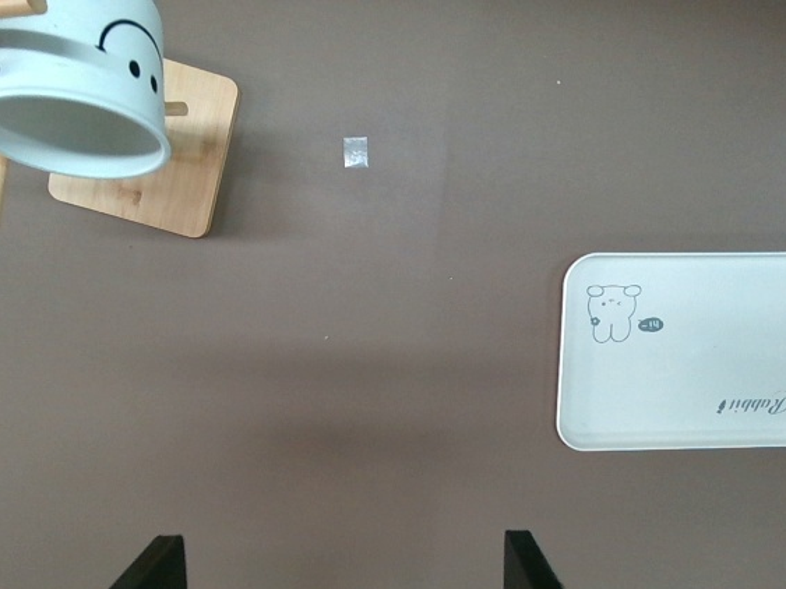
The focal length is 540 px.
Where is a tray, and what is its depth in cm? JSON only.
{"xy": [693, 349], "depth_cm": 59.1}
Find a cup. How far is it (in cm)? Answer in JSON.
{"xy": [69, 77], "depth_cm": 25.3}
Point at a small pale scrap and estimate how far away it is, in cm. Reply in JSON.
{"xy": [355, 145], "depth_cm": 54.6}
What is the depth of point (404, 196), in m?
0.556
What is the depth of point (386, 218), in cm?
55.9
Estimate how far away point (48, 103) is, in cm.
30.1
